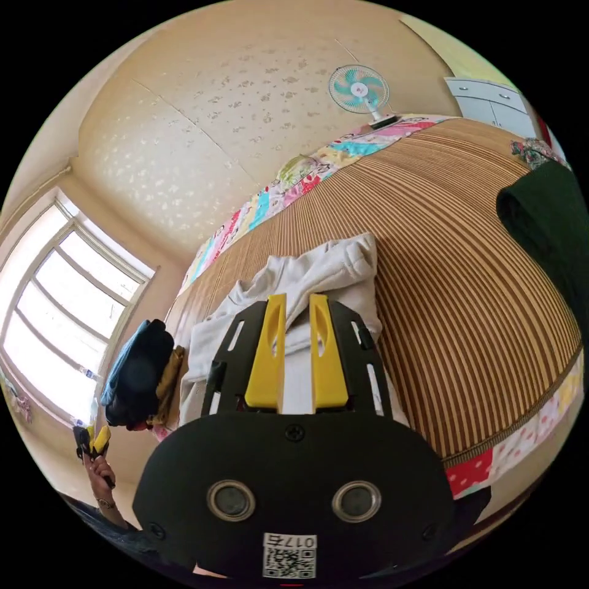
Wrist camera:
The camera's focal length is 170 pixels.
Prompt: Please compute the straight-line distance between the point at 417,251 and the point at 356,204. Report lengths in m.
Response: About 0.254 m, straight-line.

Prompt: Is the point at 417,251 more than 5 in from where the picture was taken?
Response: Yes

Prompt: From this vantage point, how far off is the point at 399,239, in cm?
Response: Looks like 26.5 cm.

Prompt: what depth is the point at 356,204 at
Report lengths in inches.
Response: 16.0 in, roughly.

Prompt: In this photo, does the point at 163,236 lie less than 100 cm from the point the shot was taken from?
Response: No

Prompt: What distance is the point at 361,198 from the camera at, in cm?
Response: Depth: 40.7 cm.

